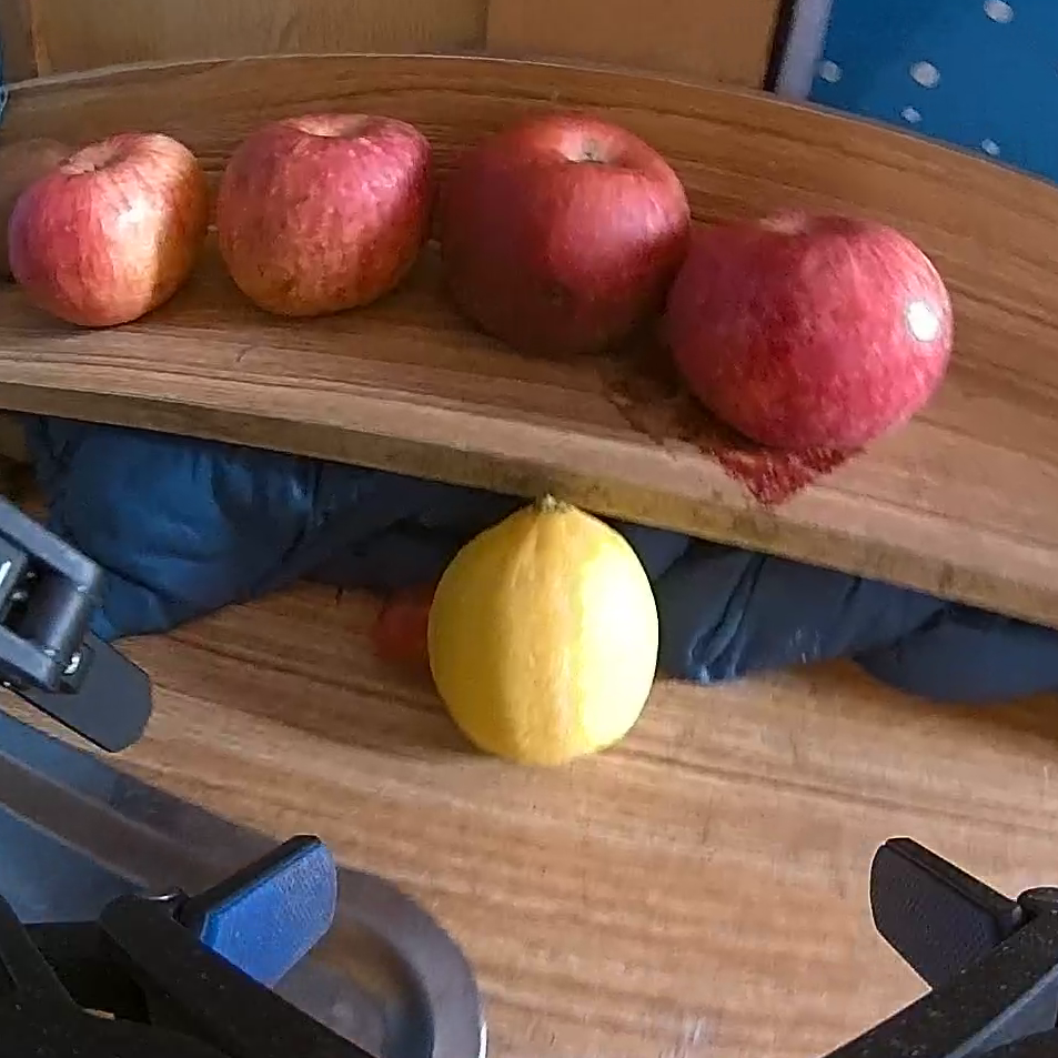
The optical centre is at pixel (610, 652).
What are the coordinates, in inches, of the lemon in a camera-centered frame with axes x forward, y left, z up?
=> (7.0, 0.6, 0.1)
